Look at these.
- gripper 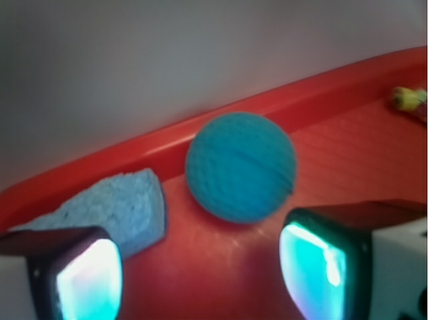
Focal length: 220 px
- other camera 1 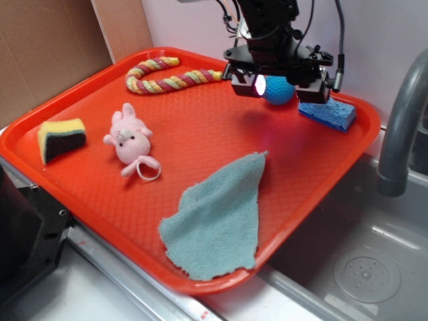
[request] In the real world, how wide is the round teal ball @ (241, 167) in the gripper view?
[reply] 1.5 inches
